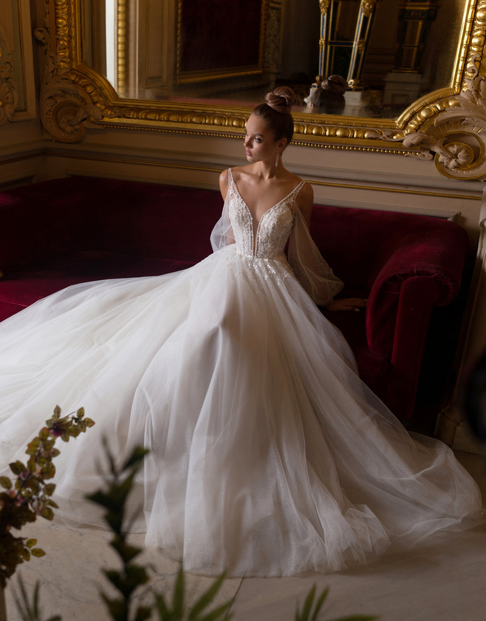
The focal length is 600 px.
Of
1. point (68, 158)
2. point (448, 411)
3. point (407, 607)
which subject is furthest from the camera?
point (68, 158)

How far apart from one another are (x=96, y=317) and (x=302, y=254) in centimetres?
95

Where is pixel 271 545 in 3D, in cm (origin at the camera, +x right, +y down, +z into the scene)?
(10, 77, 199)

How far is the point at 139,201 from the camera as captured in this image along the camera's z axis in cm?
362

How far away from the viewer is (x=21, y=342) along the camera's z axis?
2576 millimetres

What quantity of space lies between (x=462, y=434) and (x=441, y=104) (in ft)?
5.63

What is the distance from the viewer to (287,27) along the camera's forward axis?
341cm

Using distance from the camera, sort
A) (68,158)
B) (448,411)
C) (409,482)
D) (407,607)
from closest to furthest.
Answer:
1. (407,607)
2. (409,482)
3. (448,411)
4. (68,158)

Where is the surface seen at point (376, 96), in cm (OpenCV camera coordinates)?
(74, -118, 333)

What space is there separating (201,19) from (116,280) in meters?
1.74

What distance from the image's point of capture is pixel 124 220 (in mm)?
3633

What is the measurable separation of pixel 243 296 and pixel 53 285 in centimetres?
108

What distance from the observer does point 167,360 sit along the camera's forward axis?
2.22 m

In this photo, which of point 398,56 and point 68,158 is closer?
point 398,56

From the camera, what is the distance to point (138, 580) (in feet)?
2.04

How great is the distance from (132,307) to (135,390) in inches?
21.0

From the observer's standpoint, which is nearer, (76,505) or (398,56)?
(76,505)

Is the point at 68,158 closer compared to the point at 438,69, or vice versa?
the point at 438,69

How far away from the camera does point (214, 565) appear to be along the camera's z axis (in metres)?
1.90

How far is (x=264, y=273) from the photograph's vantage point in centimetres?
257

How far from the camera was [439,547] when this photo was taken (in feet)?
7.01

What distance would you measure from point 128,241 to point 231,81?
1.12m

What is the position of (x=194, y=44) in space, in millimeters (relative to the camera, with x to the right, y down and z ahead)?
(-290, -1576, 3584)
